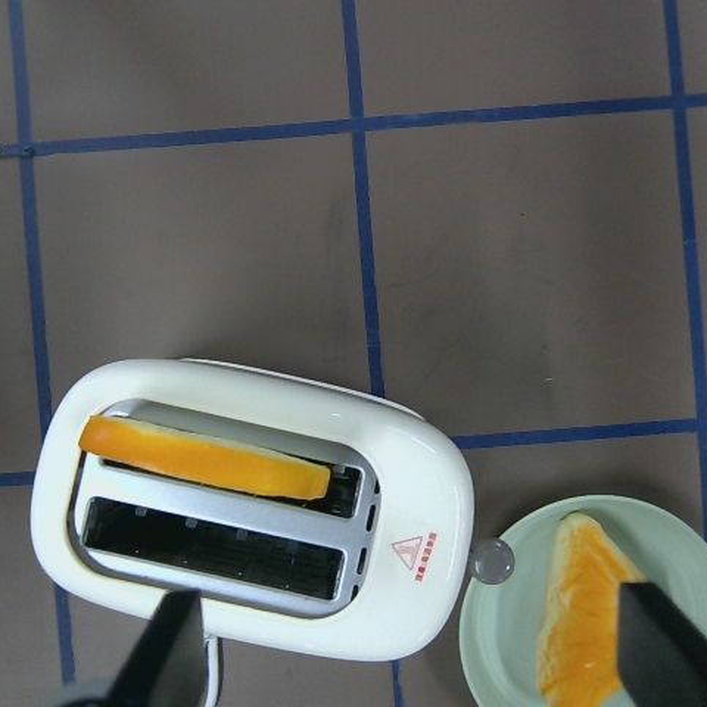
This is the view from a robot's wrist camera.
Q1. how far till the fingertips are even with the white two-slot toaster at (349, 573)
Report lengths in meters.
A1. ~0.178 m

Q2. From the wrist cam's point of view, where is the pale green plate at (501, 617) relative to the gripper's aim, horizontally and vertically? Report lengths in meters.
A2. Right 0.095 m; down 0.174 m

Q3. Please find the distance between the red triangle warning sticker and the gripper's fingertips. Report lengths in meters.
A3. ~0.185 m

Q4. Would the gripper have to move left or right to meet the white two-slot toaster?
A4. Left

Q5. The pale green plate: how far in front of the fingers, along the direction the hand points? Report lengths in meters.
A5. ~0.328 m

